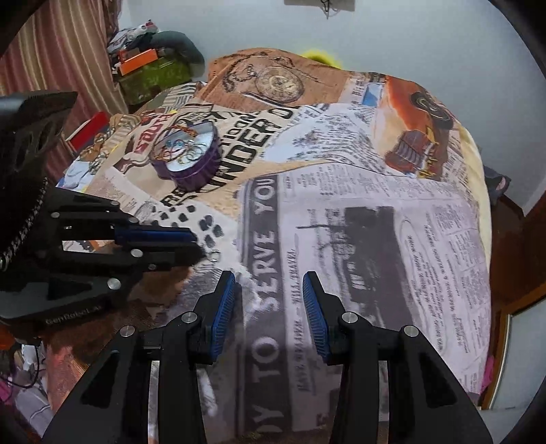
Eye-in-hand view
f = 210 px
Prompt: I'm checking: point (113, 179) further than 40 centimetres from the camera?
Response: no

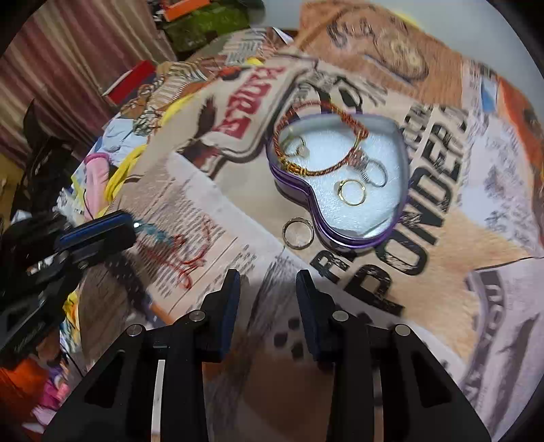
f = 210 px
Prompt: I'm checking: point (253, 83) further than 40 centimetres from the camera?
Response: no

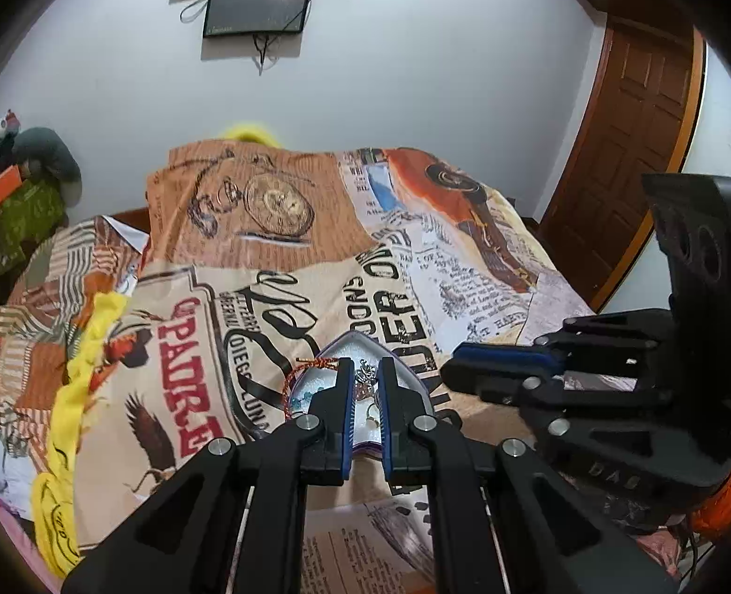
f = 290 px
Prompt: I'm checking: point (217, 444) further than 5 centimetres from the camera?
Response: yes

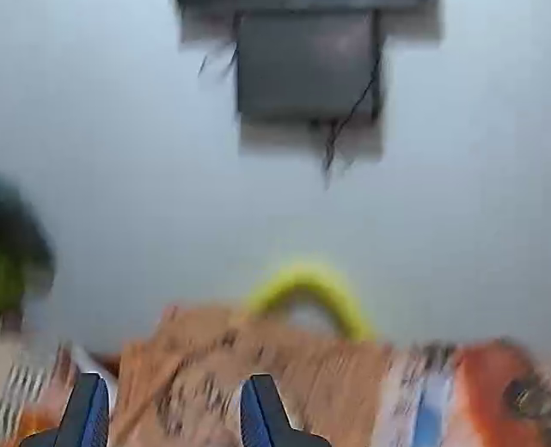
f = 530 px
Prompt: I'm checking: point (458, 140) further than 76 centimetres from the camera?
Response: yes

